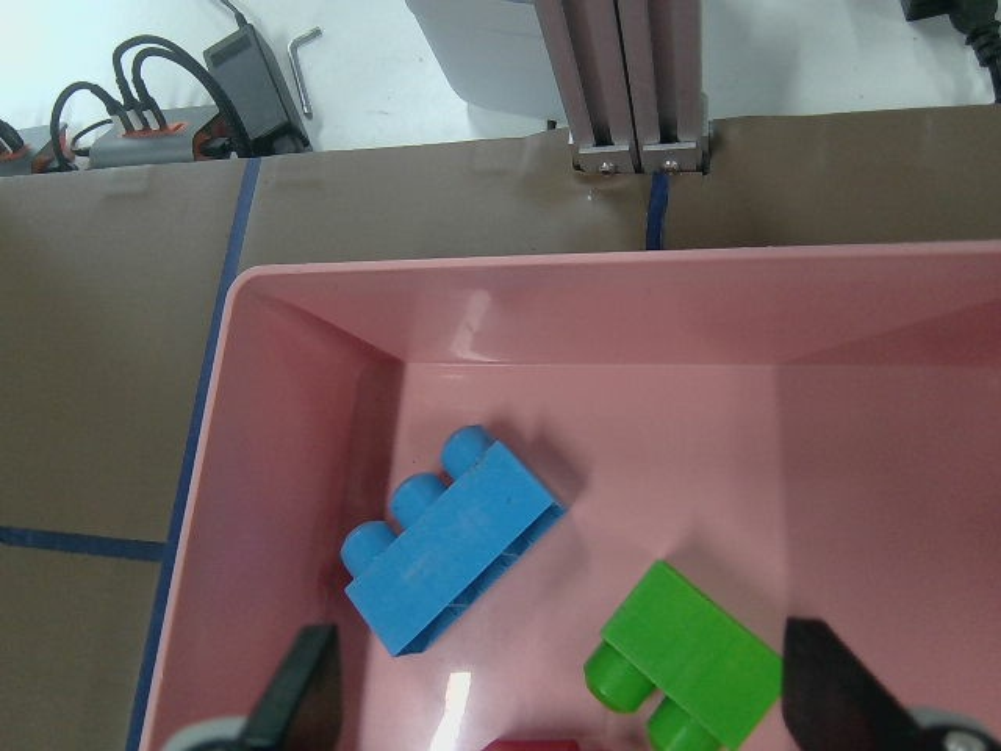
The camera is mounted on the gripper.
**From the camera's view, a person staring at the aluminium post at (635, 77) hears 'look at the blue block at (454, 540)'. Which way do they turn, right or left?**
left

**Suppose the blue block at (454, 540) slid a tiny bit left within the picture. Would its on-screen distance from the aluminium post at (635, 77) grow?**
yes

**Which side of the photo, bottom or top, should a crop start from so that the green block at (688, 657) disappears before the aluminium post at (635, 77)?**
bottom

